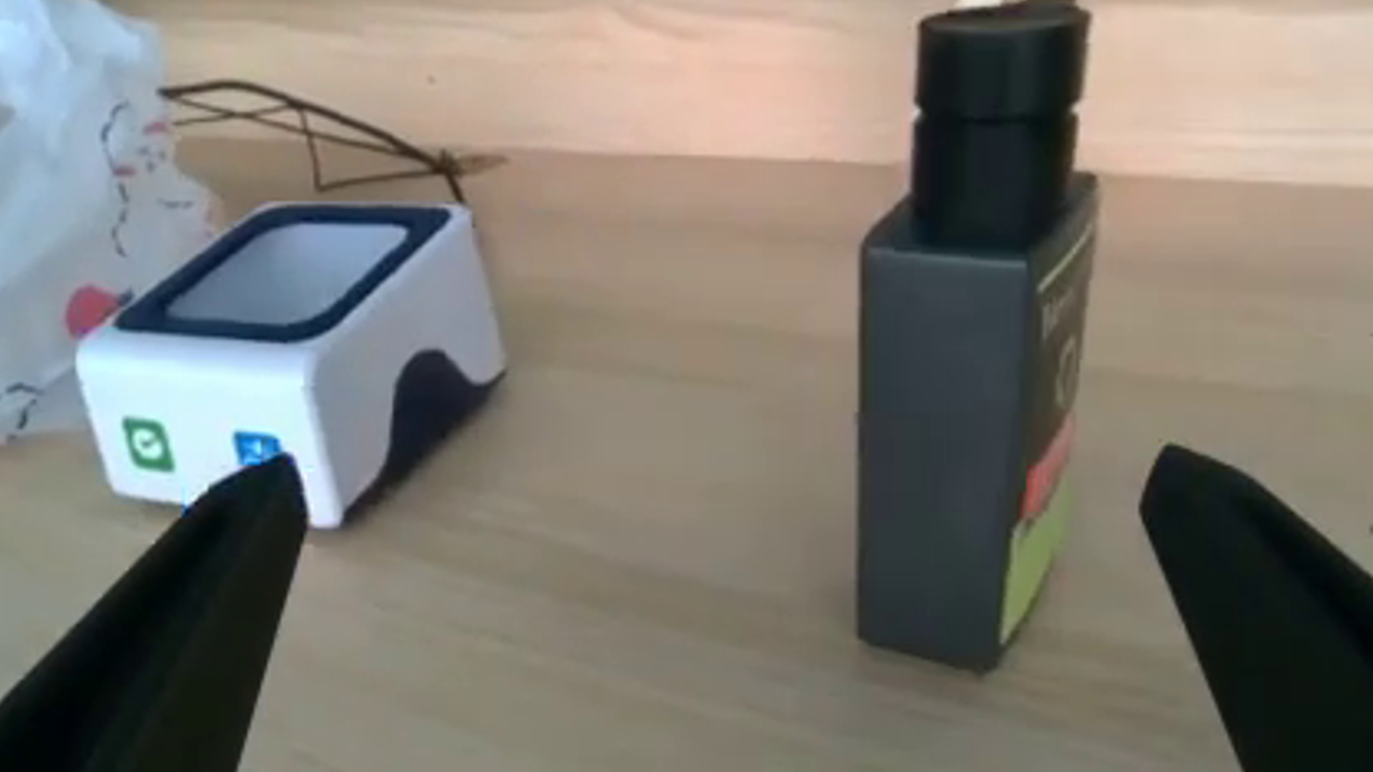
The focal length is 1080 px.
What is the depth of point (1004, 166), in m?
0.190
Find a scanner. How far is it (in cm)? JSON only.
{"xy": [288, 351], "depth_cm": 29.6}
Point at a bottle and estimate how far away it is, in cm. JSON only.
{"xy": [978, 354], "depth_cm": 20.1}
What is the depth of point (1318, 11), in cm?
43.9
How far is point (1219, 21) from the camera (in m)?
0.456
